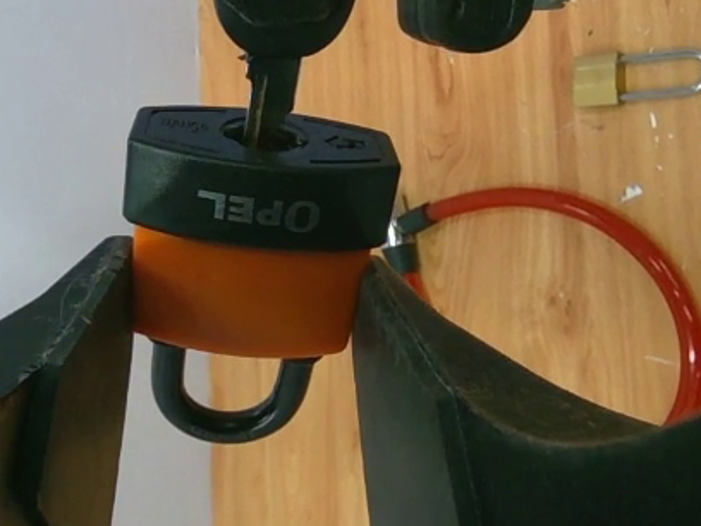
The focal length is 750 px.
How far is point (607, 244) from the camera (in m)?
0.43
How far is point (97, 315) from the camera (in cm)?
10.5
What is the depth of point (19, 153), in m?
0.71
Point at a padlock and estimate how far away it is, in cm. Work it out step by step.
Location: (260, 222)
Endpoints: (128, 219), (372, 247)
Size in the image = √((372 - 128)² + (247 - 219)²) = 246 px
True size ≈ 4.2 cm
Depth = focal length · true size / size in the image = 750 · 4.2 / 246 = 12.8 cm
